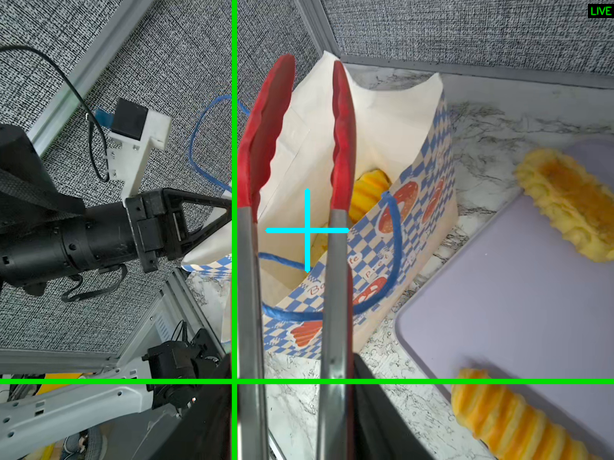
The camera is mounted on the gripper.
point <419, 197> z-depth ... 23cm.
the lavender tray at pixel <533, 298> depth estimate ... 35cm.
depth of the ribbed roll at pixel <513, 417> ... 29cm.
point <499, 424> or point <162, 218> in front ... Point <162, 218>.
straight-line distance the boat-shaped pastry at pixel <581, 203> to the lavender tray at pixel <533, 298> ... 12cm.
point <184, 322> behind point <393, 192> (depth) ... 38cm.
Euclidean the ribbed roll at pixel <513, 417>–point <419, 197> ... 25cm.
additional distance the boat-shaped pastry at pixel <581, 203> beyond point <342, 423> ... 25cm.
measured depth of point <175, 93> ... 55cm.
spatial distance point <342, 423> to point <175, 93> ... 65cm.
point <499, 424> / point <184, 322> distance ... 56cm.
